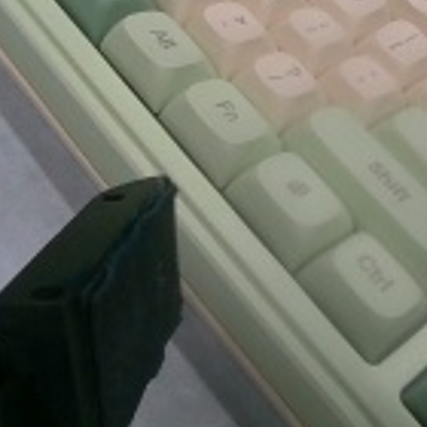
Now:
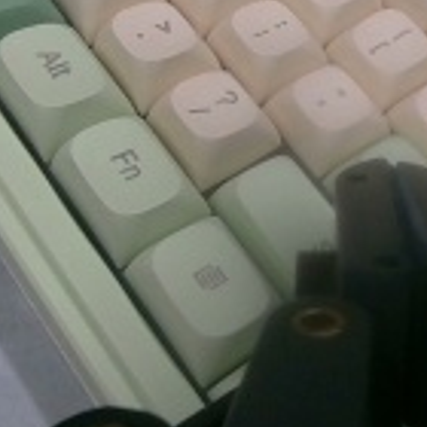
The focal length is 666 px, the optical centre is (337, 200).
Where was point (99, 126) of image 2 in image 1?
[202, 83]
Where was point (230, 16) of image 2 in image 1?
[287, 16]
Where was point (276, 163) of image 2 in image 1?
[335, 115]
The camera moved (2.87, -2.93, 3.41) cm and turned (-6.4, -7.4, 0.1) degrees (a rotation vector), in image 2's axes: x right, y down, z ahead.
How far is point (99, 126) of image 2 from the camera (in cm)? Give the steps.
Match in image 1: (202, 83)
Lens distortion: small
Corrected for the turn = (202, 83) rotated by (6.4, 7.4, -0.1) degrees = (287, 7)
Parallax in x = 287 - 99 = 188 px
Pixels from centre = 287 - 337 = -50 px
Depth = (focal length · move right - pixels from centre · move ahead) / parallax = (666 · 2.87 - (-50) · 3.41) / 188 = (1911.42 - (-170.5)) / 188 = 2081.92 / 188 = 11.1 cm
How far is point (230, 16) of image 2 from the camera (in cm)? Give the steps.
Match in image 1: (287, 16)
Lens distortion: small
Corrected for the turn = (287, 16) rotated by (6.4, 7.4, -0.1) degrees = (373, -67)
Parallax in x = 373 - 230 = 143 px
Pixels from centre = 373 - 337 = 36 px
Depth = (focal length · move right - pixels from centre · move ahead) / parallax = (666 · 2.87 - 36 · 3.41) / 143 = (1911.42 - 122.76) / 143 = 1788.66 / 143 = 12.5 cm
